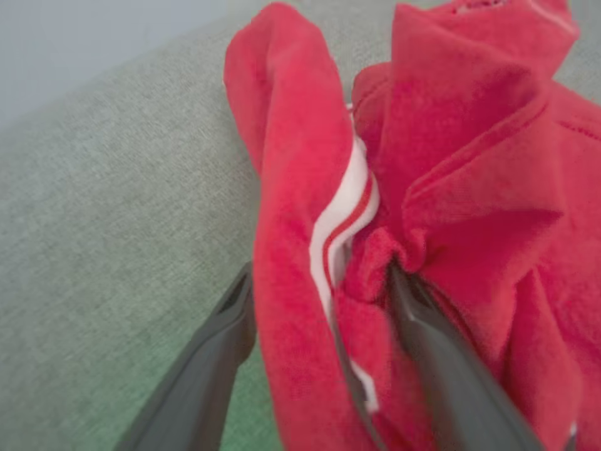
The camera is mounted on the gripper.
3D dist point [89, 215] to point [253, 416] (m): 0.105
viewer distance to point [123, 139] (m): 0.154
point [154, 144] depth estimate (m): 0.153
depth reading for point [89, 215] (m): 0.137
depth of point [253, 416] (m): 0.108
point [10, 326] observed depth (m): 0.119
point [18, 158] camera distance (m): 0.152
